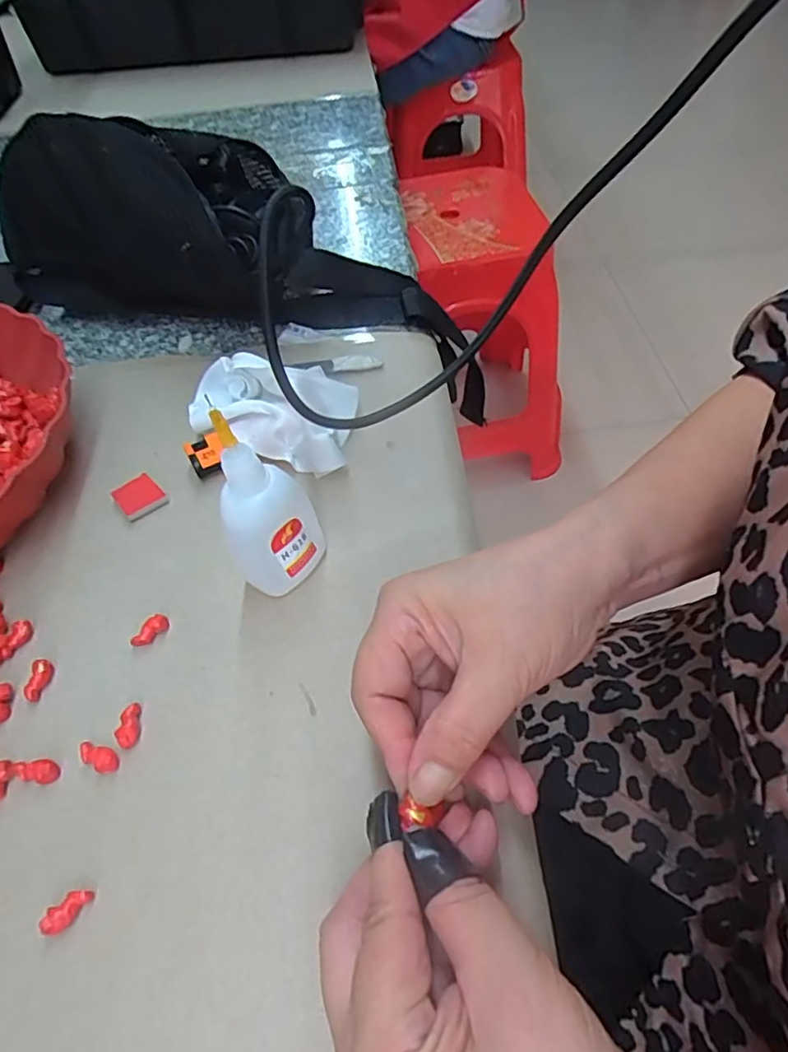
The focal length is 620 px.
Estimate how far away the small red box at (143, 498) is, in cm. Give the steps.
Endpoints: (118, 509), (159, 485)
True size ≈ 2.6 cm
Apparent size = √((159 - 118)² + (509 - 485)²) = 48 px
Depth = focal length · true size / apparent size = 620 · 2.6 / 48 = 33.6 cm
